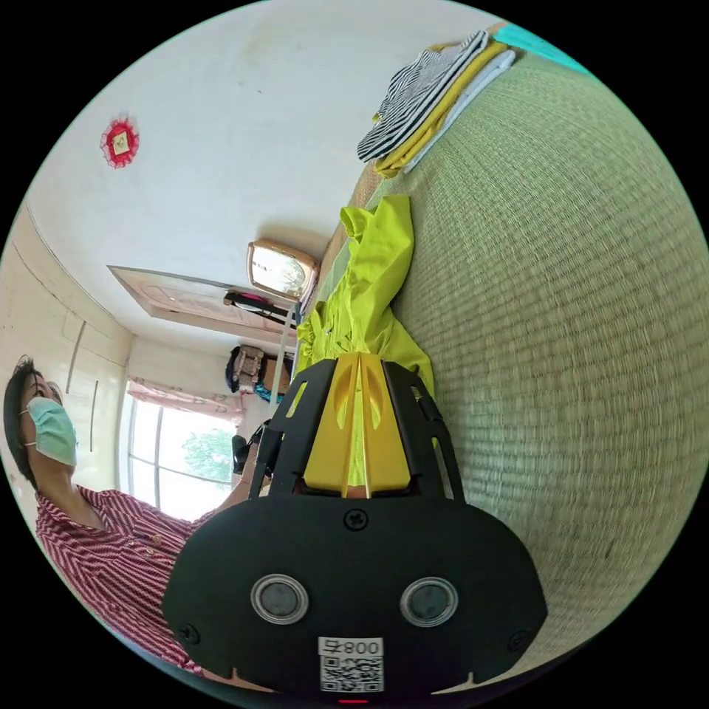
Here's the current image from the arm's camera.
Find the difference in distance from the camera, the spot at pixel [211, 416] versus the spot at pixel [289, 193]. Answer in m. Leave out the unit.
Answer: 2.00
Find the difference in distance from the camera, the spot at pixel [191, 321] versus the spot at pixel [454, 225]. Answer in m. Leave out the unit.
Answer: 1.65
Find the difference in distance from the camera, the spot at pixel [254, 418] versus the spot at pixel [523, 286]. Answer in m. Leave out the unit.
Answer: 2.82
distance from camera to the spot at pixel [213, 486], in m? Leave out the unit.
Answer: 2.48
